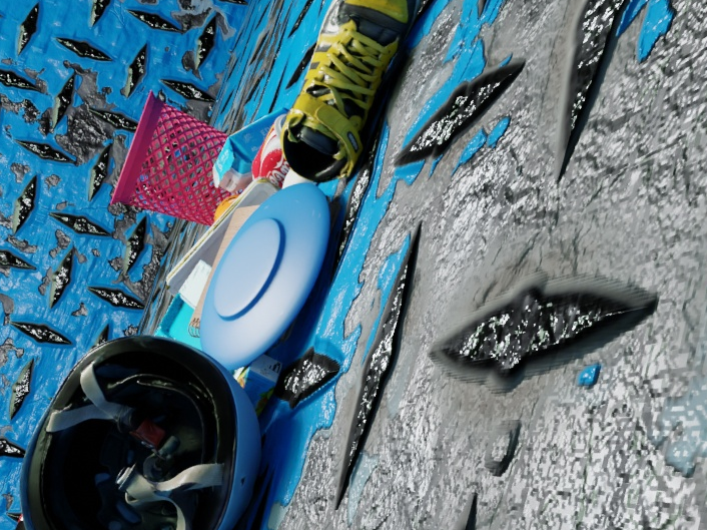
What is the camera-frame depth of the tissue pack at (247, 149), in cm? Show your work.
Edges: (282, 108), (237, 193)
True size across the line of sight ≈ 13.8 cm
Apparent size = √((282 − 237)² + (193 − 108)²) = 96 px
Focal length ≈ 920 px
Depth = focal length × true size / apparent size = 920 × 13.8 / 96 = 132.2 cm
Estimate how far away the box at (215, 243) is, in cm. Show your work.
Edges: (268, 181), (169, 291)
True size across the line of sight ≈ 20.1 cm
Apparent size = √((268 − 169)² + (291 − 181)²) = 148 px
Depth = focal length × true size / apparent size = 920 × 20.1 / 148 = 124.9 cm
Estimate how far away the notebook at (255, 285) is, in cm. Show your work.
Edges: (317, 184), (219, 362)
True size across the line of sight ≈ 22.9 cm
Apparent size = √((317 − 219)² + (362 − 184)²) = 203 px
Depth = focal length × true size / apparent size = 920 × 22.9 / 203 = 103.8 cm
